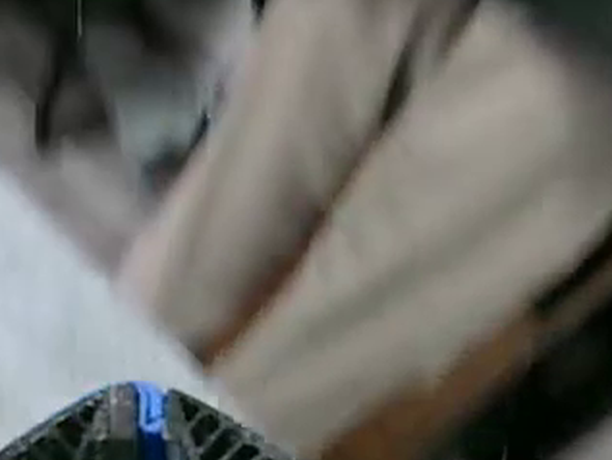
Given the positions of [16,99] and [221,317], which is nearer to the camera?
[221,317]

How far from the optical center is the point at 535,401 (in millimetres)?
1477

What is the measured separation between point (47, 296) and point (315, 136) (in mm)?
283

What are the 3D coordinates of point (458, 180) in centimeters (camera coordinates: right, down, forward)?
(11.4, -3.7, 69.5)

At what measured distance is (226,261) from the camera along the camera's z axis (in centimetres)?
88.3

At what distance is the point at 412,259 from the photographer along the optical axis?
0.745 metres

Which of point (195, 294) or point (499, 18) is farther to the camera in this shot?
point (195, 294)

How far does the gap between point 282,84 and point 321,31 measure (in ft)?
0.205

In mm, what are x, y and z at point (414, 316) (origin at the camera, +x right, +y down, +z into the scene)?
(92, 74, 774)

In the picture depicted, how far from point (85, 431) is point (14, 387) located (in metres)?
0.449

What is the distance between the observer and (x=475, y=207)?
2.297 feet

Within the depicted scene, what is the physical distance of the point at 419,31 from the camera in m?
0.692

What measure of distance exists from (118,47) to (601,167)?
64.44 inches

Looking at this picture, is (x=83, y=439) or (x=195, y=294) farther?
(x=195, y=294)

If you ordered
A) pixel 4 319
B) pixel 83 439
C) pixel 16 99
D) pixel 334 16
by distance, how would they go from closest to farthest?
pixel 83 439 → pixel 4 319 → pixel 334 16 → pixel 16 99

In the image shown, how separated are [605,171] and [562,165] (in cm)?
2.9

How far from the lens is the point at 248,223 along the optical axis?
0.850 meters

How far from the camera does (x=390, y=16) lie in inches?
27.23

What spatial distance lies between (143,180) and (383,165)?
116.6cm

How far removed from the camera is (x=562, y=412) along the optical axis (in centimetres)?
146.9

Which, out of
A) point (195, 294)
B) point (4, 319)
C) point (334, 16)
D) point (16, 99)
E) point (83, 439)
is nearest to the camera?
point (83, 439)

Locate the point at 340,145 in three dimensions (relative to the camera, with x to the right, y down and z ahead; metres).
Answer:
(0.029, -0.072, 0.769)

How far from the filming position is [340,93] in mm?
739
